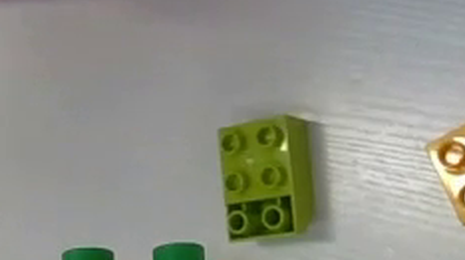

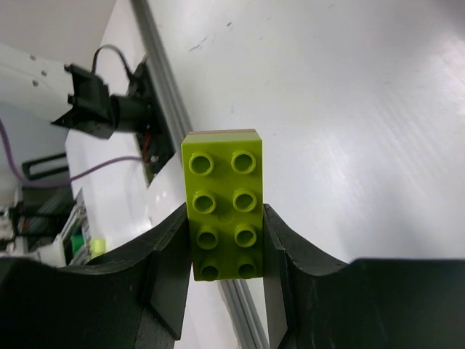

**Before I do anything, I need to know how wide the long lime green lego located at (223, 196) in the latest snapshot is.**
roughly 3.2cm

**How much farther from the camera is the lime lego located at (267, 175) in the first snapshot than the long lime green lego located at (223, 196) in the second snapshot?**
18.9cm

